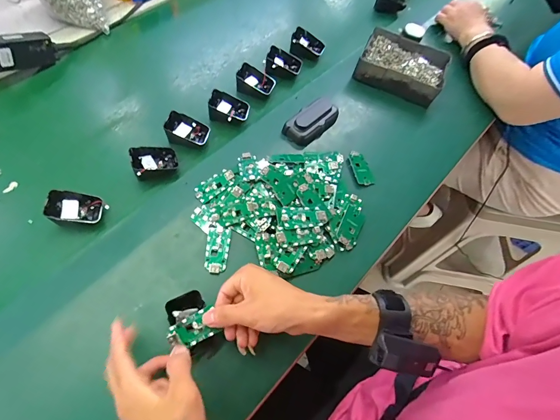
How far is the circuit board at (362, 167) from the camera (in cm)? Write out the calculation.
Edge pixels: (352, 151), (367, 186)
Real size ≈ 6.2 cm
Size in pixels = √((367 − 352)² + (186 − 151)²) = 38 px
Focal length ≈ 330 px
Distance from the camera = focal length × real size ÷ size in pixels = 330 × 6.2 ÷ 38 = 53.8 cm
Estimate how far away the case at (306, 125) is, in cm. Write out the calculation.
Edge pixels: (289, 140), (333, 104)
Real size ≈ 9.8 cm
Size in pixels = √((333 − 289)² + (140 − 104)²) = 57 px
Distance from the camera = focal length × real size ÷ size in pixels = 330 × 9.8 ÷ 57 = 56.7 cm
